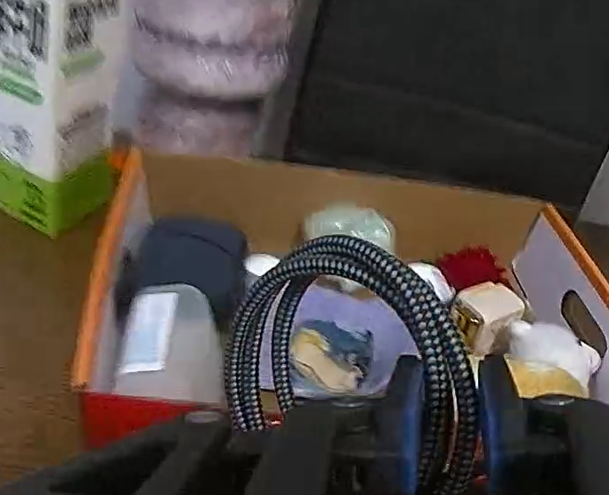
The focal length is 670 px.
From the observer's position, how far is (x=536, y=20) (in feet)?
1.480

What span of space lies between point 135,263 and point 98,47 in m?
0.150

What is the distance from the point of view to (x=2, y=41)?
39.7 centimetres

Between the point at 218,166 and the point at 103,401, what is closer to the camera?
the point at 103,401

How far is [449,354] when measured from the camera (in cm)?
12.9

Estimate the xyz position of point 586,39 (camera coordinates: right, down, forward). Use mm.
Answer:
(208, -158, 451)

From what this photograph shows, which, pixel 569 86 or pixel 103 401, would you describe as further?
pixel 569 86

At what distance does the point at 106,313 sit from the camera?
334 mm

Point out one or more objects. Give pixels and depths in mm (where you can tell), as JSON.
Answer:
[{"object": "open red box", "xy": [105, 306], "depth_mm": 332}, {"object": "braided cable", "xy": [354, 313]}]

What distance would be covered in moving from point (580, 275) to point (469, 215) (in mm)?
102

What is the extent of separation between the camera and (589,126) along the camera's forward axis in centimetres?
48.7

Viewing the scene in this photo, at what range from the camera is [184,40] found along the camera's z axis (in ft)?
1.511

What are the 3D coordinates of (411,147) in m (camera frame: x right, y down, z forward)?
(0.083, -0.079, 0.514)

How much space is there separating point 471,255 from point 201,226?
20.1 centimetres

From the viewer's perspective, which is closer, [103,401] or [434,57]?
[103,401]

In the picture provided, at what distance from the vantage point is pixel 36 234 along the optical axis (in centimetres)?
46.5

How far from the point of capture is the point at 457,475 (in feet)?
0.401

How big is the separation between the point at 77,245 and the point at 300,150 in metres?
0.186
